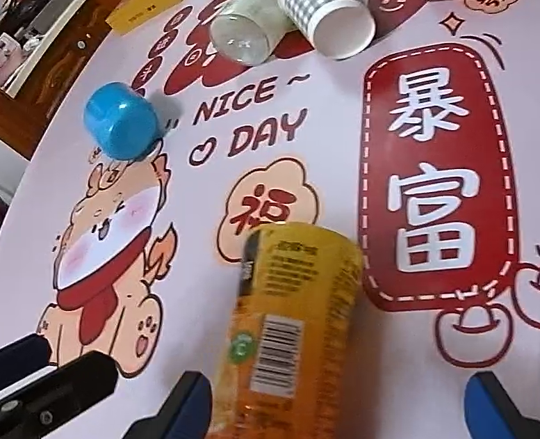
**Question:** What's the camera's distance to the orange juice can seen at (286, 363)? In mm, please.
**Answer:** 165

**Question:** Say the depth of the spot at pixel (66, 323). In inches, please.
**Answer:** 14.5

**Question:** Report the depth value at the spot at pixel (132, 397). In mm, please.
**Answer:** 276

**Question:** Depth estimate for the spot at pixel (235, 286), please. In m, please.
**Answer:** 0.273

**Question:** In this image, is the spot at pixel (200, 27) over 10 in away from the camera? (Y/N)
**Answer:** Y.

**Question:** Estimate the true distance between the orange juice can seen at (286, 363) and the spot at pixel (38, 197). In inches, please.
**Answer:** 21.3

